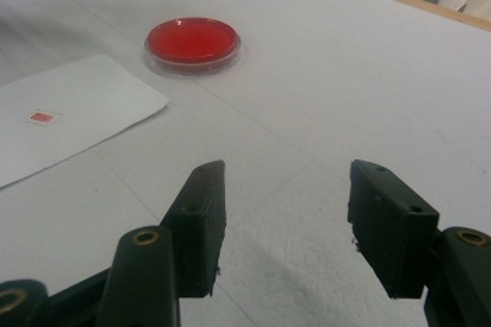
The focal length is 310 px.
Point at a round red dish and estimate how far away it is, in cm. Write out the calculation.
Position in the image: (192, 44)
Endpoints: (146, 44), (238, 44)
Size in the image = 238 - 146 = 92 px
Physical size ≈ 7.5 cm
Depth = focal length * physical size / size in the image = 310 * 7.5 / 92 = 25.3 cm
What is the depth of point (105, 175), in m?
0.172
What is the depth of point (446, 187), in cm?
17.8
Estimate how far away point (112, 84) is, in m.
0.231
